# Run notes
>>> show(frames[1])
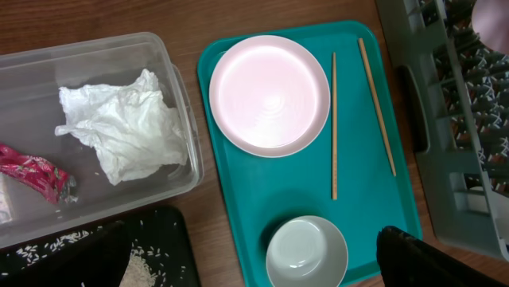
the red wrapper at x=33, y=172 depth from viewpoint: 0.322 m
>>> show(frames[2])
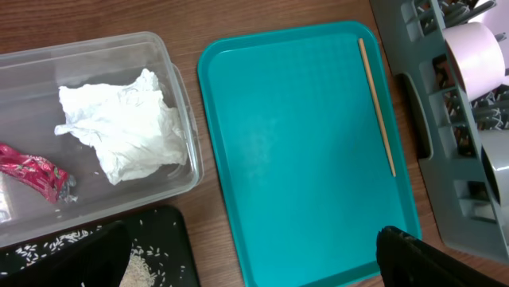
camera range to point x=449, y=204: 0.414 m
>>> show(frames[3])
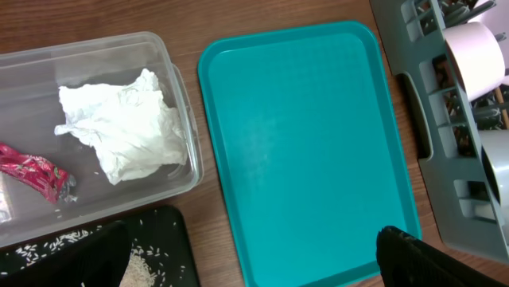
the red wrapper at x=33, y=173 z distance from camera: 0.321 m
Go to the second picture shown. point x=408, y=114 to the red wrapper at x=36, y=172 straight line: 0.570 m
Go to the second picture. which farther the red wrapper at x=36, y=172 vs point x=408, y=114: Point x=408, y=114
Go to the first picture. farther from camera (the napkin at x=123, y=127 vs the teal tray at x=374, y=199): The teal tray
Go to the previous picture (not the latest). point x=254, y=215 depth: 0.397 m
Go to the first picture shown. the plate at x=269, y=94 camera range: 0.408 m
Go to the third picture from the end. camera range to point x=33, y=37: 0.363 m
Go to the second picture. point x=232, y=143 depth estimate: 0.397 m
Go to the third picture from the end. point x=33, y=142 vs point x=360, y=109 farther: Point x=360, y=109
